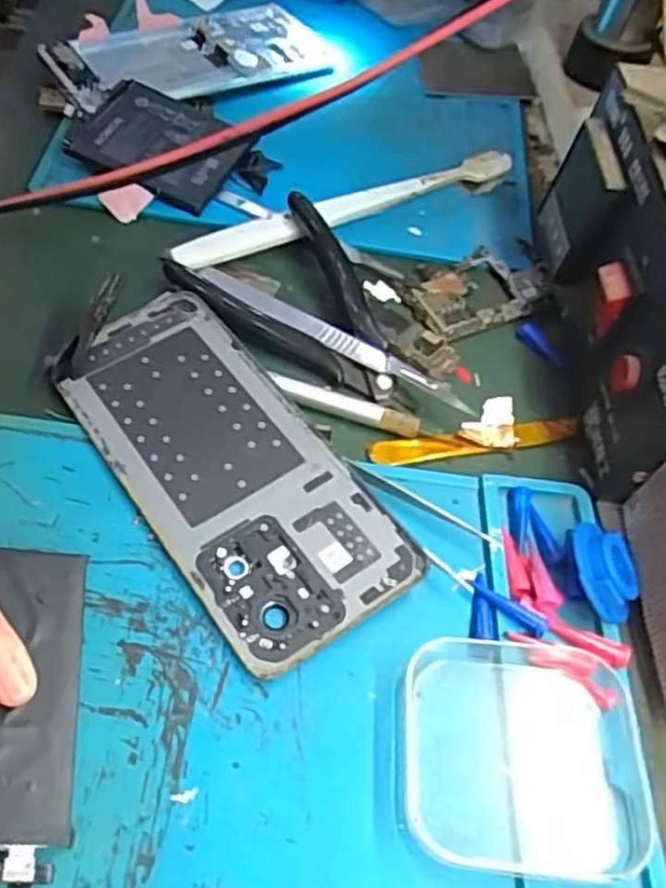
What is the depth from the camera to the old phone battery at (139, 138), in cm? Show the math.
Edge pixels: (72, 122), (221, 189)
True size across the line of sight ~ 8.3 cm
Size in the image = sqrt((221 - 72)**2 + (189 - 122)**2) = 163 px
Focal length ~ 730 px
Depth = focal length * true size / size in the image = 730 * 8.3 / 163 = 37.2 cm
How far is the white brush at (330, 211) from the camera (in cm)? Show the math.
Edge pixels: (170, 260), (512, 161)
True size across the line of sight ~ 17.1 cm
Size in the image = sqrt((512 - 170)**2 + (260 - 161)**2) = 356 px
Depth = focal length * true size / size in the image = 730 * 17.1 / 356 = 35.1 cm
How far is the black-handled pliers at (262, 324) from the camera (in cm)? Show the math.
Edge pixels: (163, 270), (390, 398)
True size across the line of sight ~ 11.3 cm
Size in the image = sqrt((390 - 163)**2 + (398 - 270)**2) = 261 px
Depth = focal length * true size / size in the image = 730 * 11.3 / 261 = 31.6 cm
